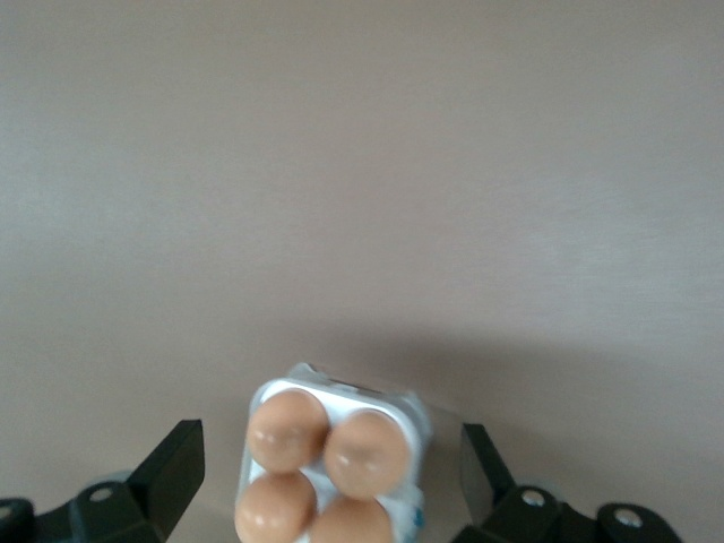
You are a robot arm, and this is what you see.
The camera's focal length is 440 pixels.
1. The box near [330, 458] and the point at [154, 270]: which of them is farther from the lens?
the point at [154, 270]
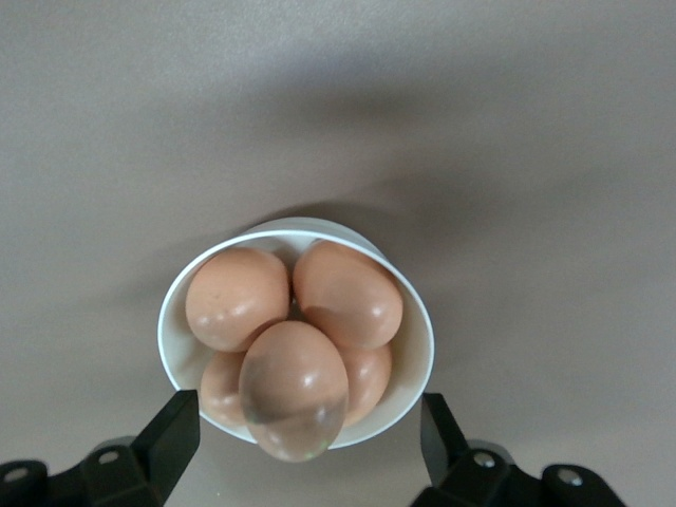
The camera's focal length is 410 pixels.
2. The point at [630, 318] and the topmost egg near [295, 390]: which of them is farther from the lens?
the point at [630, 318]
